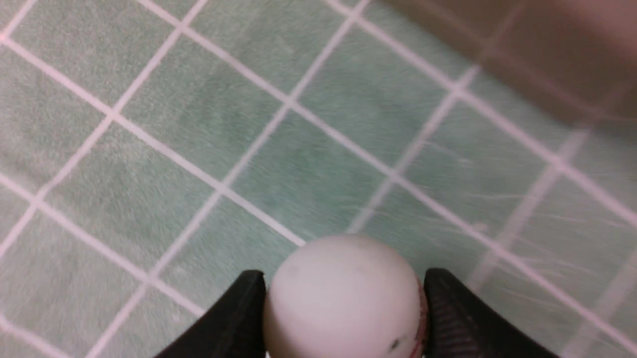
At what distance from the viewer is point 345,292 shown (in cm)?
9.7

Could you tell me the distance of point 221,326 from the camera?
88 mm

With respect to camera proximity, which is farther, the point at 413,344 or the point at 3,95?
the point at 3,95

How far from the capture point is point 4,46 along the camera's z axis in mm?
215

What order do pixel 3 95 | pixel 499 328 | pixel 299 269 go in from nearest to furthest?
pixel 499 328
pixel 299 269
pixel 3 95

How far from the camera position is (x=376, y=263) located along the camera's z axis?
104 mm

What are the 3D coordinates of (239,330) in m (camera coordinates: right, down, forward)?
(-0.018, 0.029, 0.091)

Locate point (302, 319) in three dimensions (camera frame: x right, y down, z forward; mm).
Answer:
(-5, 28, 96)

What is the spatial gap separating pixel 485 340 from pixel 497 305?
14.8 centimetres

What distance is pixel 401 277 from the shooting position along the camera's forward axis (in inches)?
4.09

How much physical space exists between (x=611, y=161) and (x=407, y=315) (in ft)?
0.579

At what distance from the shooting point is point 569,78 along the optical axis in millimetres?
225

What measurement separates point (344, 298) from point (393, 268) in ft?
0.051

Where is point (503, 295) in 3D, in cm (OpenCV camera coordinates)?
(8.3, 5.1, 21.5)

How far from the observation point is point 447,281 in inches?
4.12

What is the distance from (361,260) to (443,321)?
0.022 metres

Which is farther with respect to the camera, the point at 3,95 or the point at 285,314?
the point at 3,95

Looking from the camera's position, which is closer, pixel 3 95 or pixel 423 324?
pixel 423 324

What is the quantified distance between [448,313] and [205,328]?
4.9 cm

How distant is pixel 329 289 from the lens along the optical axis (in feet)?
0.320

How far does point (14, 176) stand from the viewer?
211 mm

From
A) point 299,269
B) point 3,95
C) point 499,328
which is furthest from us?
point 3,95

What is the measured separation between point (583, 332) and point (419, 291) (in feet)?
0.501
